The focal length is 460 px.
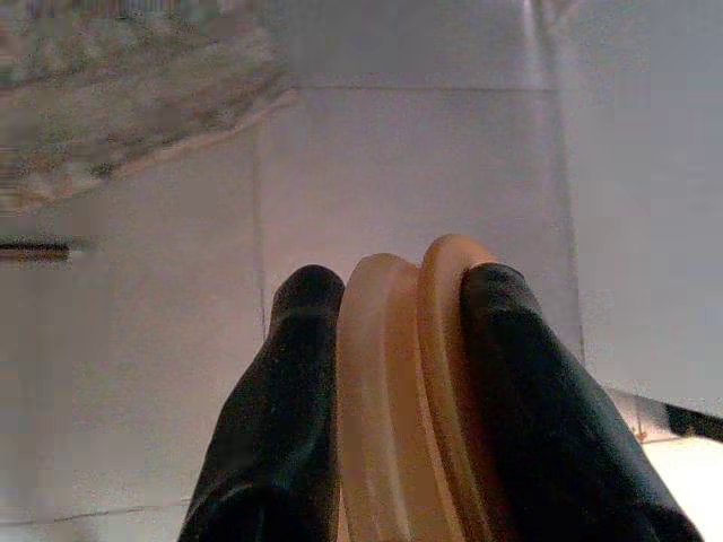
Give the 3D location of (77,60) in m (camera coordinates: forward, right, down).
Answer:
(0.645, -0.415, -0.301)

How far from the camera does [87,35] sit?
25.57 inches

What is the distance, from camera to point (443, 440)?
0.065 metres

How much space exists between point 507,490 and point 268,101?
0.716 meters

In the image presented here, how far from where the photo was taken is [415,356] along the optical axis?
2.93 inches

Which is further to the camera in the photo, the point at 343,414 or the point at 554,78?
the point at 554,78

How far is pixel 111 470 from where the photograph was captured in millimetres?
614

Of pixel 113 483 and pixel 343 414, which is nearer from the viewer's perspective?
pixel 343 414

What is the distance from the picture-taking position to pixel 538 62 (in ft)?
2.496

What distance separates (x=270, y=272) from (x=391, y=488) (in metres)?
0.636

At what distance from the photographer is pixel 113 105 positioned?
2.141 ft

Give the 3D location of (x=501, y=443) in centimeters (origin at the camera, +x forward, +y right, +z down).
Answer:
(6.2, 1.8, 2.4)

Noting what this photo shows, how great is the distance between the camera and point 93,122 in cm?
64.7

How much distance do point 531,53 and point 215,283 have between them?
638mm

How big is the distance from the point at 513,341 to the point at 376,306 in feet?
0.083

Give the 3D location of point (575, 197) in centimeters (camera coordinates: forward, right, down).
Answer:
(73.7, 33.8, -11.9)

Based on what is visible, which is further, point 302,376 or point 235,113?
point 235,113

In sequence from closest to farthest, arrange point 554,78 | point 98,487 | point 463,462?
1. point 463,462
2. point 98,487
3. point 554,78

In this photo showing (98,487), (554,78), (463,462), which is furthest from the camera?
(554,78)

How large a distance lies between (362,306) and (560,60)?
0.829 metres

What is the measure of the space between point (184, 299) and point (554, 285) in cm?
56.3

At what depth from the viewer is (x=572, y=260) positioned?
72.9 centimetres

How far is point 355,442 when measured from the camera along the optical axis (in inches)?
2.56
